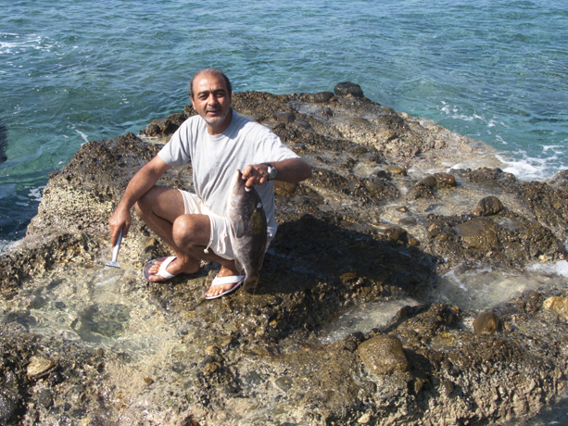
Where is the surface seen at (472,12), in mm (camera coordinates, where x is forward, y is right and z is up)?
(17286, 6061, 6487)

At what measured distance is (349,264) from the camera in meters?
4.80

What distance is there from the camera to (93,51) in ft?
44.2

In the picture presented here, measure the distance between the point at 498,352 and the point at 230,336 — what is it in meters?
1.97

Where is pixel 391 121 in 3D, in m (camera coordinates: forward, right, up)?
(8.51, 1.71, 1.46)

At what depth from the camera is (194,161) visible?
4059mm

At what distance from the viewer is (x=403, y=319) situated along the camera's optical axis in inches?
172

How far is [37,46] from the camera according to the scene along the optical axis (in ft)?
45.2

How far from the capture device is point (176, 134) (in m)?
4.00

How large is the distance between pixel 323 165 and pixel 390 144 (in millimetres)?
1774

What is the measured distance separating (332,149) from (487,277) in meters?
2.94

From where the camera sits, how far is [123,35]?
14694mm

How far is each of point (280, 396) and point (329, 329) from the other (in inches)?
37.0

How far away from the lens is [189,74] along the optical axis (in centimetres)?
1232

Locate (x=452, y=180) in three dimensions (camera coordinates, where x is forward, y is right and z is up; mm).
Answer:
(6398, 2009, 394)

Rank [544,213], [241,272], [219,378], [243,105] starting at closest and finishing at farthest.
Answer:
[219,378] → [241,272] → [544,213] → [243,105]

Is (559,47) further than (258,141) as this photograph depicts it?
Yes

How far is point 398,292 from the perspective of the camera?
472 centimetres

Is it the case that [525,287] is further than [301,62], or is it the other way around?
[301,62]

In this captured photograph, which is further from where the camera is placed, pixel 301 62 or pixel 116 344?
pixel 301 62

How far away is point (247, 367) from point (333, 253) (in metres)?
1.60

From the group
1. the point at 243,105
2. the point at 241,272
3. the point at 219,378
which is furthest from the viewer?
the point at 243,105

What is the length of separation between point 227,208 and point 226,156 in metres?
0.41
